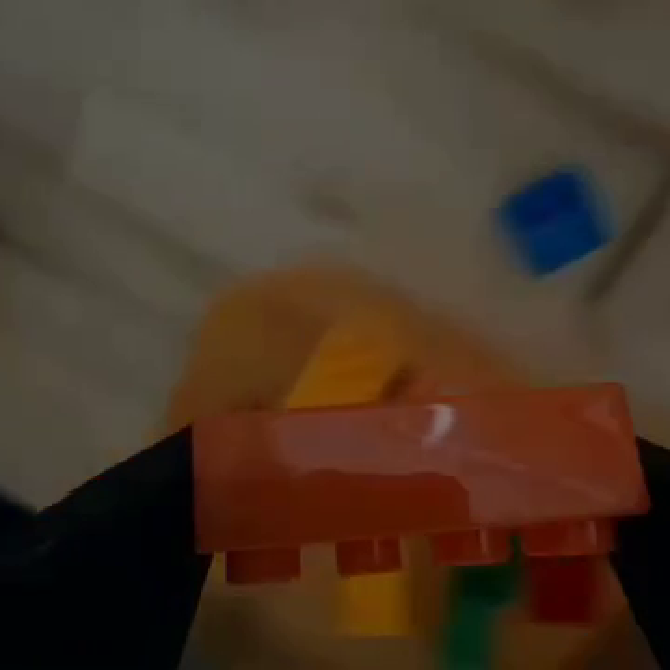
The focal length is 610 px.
| range to the long red brick at (415, 475) from gripper tips (m) | 0.025 |
